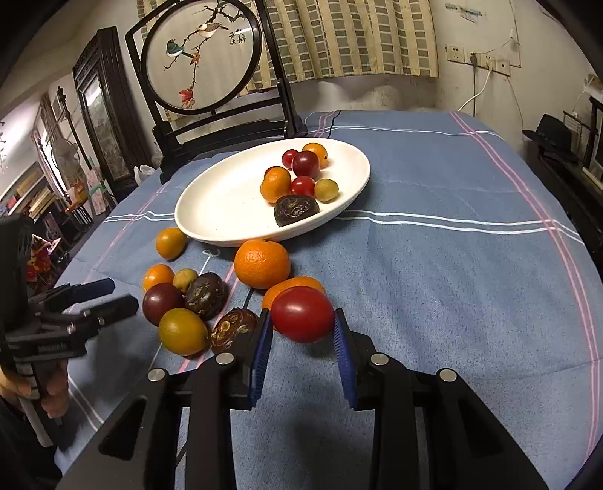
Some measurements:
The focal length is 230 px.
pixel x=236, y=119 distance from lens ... 42.1 inches
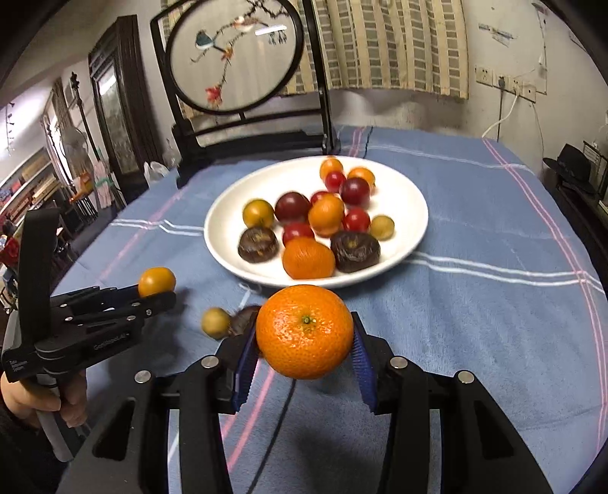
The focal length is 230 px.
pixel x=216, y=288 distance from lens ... 8.9 inches
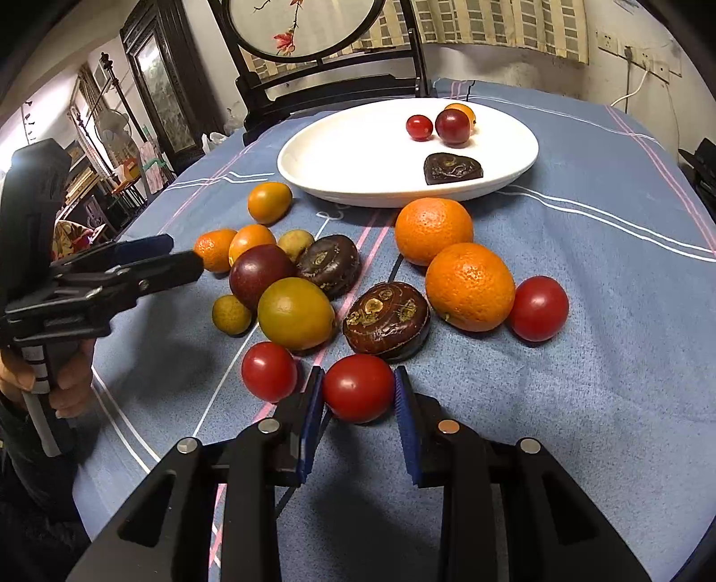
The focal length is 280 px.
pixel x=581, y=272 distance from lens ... 5.1 inches
